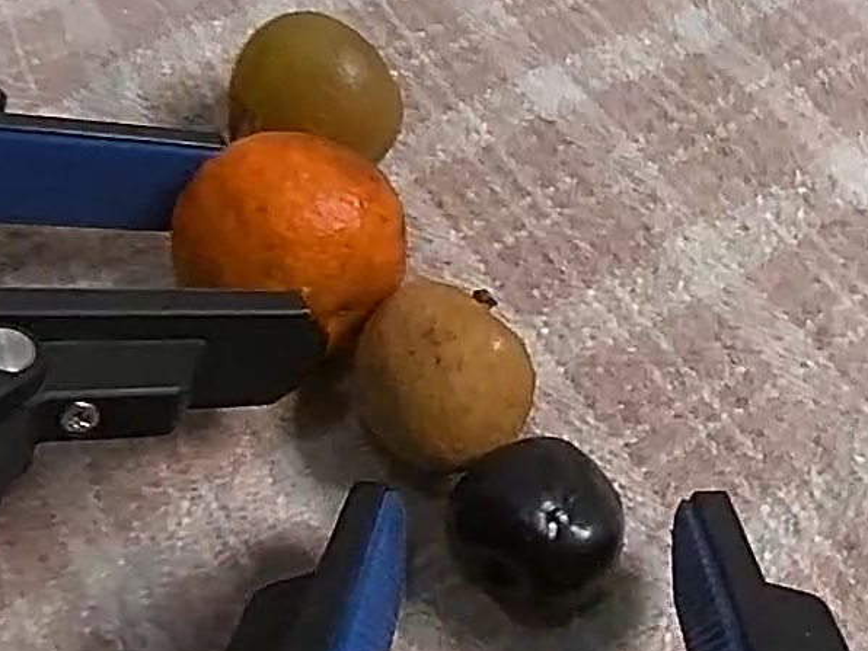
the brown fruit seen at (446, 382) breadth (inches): 1.0
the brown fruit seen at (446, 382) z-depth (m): 0.127
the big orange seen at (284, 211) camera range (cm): 12.8
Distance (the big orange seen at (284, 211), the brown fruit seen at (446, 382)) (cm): 3.4
